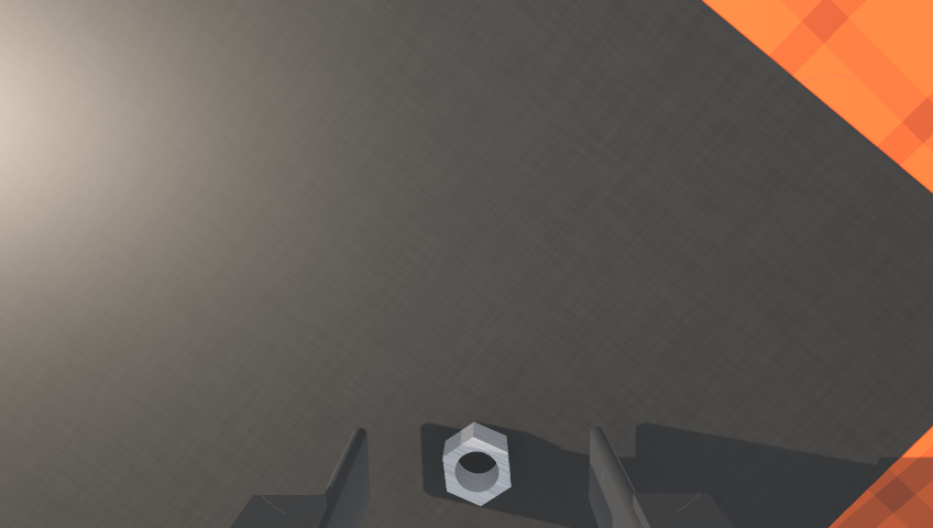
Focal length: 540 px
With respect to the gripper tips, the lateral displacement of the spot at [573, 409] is 1.0 inches right.
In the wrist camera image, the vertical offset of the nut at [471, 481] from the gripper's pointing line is 0.3 inches down.
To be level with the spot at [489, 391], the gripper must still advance 0.3 inches.
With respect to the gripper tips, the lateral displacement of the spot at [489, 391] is 0.1 inches right.
